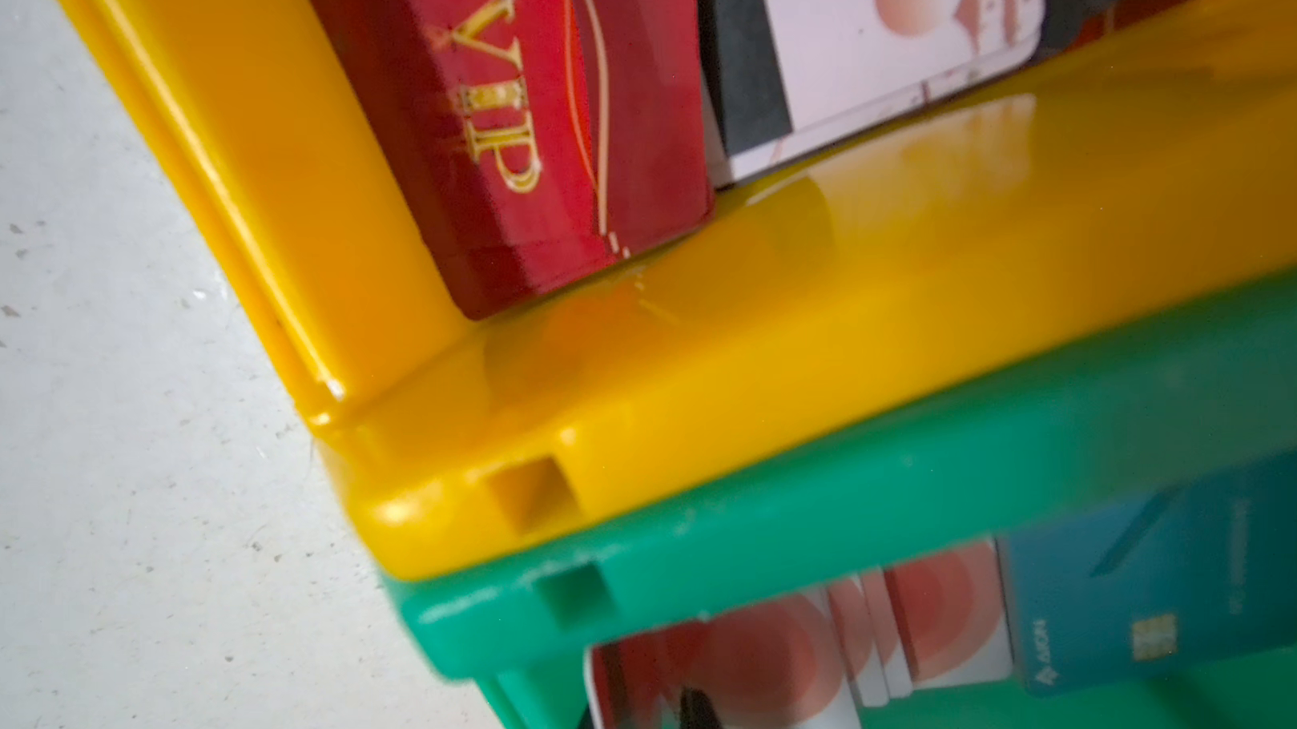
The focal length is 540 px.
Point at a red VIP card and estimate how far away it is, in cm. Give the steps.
Position in the image: (521, 50)
Endpoints: (374, 128), (702, 101)
Apparent size = √((702 - 374)² + (128 - 101)²) = 329 px
Actual size ≈ 5.8 cm
Depth = focal length · actual size / apparent size = 540 · 5.8 / 329 = 9.5 cm
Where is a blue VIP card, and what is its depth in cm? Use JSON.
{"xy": [1156, 584], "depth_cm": 10.9}
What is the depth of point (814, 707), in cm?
13.3
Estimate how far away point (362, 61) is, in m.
0.09
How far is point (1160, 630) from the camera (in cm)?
11.3
